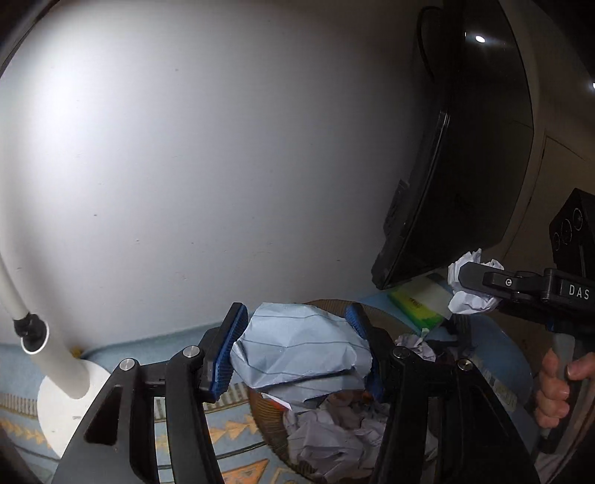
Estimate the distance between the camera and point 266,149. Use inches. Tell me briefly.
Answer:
Maybe 7.0 inches.
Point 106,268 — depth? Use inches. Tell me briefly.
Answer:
Roughly 6.1 inches from the viewpoint.
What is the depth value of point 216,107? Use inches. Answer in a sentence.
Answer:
Its depth is about 5.4 inches.
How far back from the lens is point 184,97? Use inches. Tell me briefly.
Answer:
About 4.8 inches from the camera.
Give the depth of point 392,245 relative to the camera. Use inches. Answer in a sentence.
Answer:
It's 9.3 inches away.
